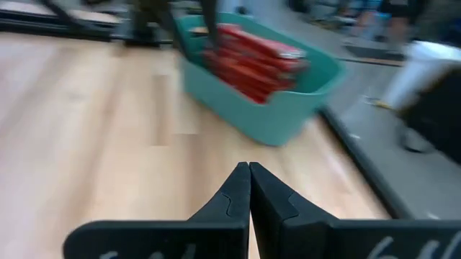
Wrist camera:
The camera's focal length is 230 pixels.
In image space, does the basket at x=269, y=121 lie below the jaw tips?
no
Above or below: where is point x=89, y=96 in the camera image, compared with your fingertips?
above
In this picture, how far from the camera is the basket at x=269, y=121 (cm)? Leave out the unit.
34.0
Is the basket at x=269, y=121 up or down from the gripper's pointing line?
down
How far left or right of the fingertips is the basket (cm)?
right: 4.9
